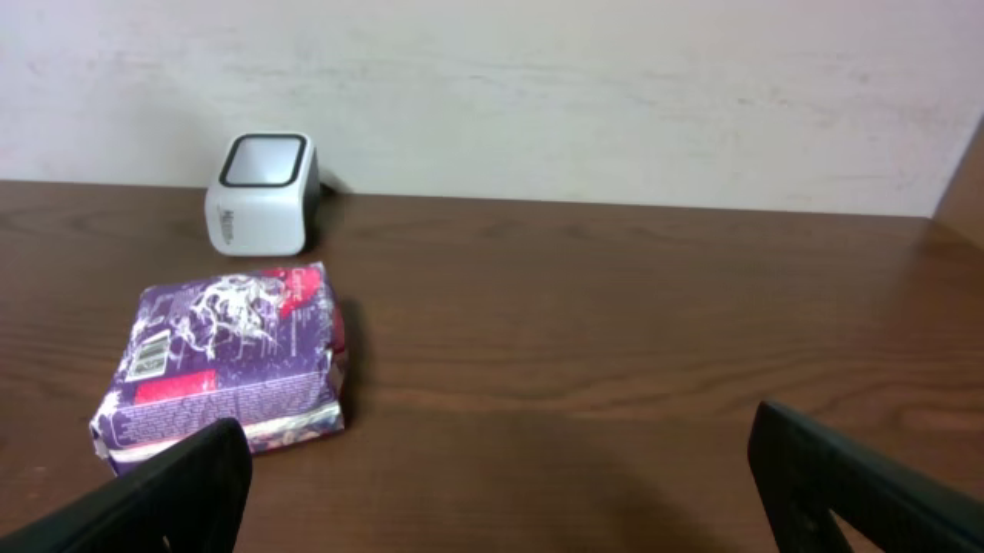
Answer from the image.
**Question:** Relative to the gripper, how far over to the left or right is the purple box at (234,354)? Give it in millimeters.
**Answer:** Something like 139 mm left.

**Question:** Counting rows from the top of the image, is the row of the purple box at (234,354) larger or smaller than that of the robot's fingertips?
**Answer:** The row number is smaller for the purple box at (234,354).

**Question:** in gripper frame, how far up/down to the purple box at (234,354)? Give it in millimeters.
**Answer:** Move 81 mm down.

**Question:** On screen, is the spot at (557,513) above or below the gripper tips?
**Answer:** In the picture, the spot at (557,513) is below the gripper tips.

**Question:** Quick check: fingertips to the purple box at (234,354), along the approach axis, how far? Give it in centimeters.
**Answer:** Estimated 15.6 cm.

